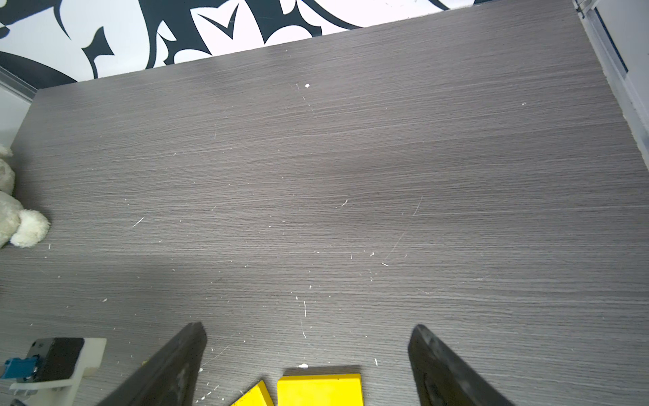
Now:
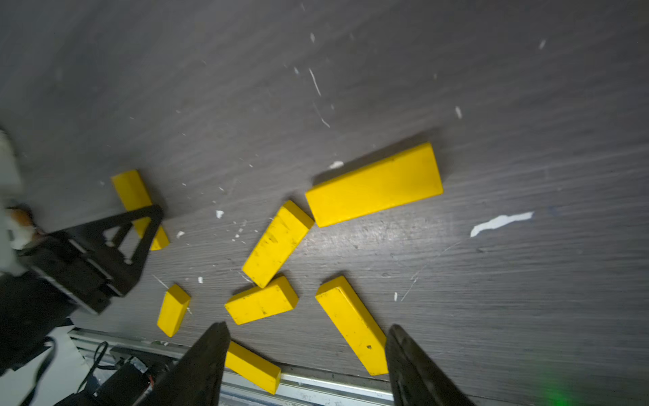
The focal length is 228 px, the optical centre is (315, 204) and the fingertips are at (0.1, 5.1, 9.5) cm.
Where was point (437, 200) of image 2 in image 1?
out of view
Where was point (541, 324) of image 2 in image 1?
out of view
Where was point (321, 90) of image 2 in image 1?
[307, 315]
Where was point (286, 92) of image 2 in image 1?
[287, 305]
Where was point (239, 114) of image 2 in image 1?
[252, 304]
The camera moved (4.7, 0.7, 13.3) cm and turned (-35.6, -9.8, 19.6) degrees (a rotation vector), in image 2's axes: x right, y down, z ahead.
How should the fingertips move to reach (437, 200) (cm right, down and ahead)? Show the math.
Match in image 1: out of view, so can't triangulate
Estimated depth: about 15.3 cm
Right of the camera = (x - centre x) * depth / focal length = (437 - 315) * 15.3 / 228 = 8.2 cm
Down from the camera = (y - centre y) * depth / focal length = (200 - 204) * 15.3 / 228 = -0.3 cm
Offset = (right, down, depth) - fingertips = (8.2, -0.3, 15.3) - (0.1, 5.1, 9.5) = (8.1, -5.4, 5.8) cm
Would the fingertips close on that exact spot? no
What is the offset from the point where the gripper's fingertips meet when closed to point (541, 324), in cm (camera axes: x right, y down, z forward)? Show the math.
Match in image 1: out of view, so can't triangulate
Estimated depth: about 15.4 cm
Right of the camera: about 15.3 cm
Down from the camera: about 7.6 cm
Offset = (right, down, depth) - fingertips = (15.3, 7.6, 15.4) - (0.1, 5.1, 9.5) = (15.2, 2.5, 5.9) cm
Would the fingertips close on that exact spot? no
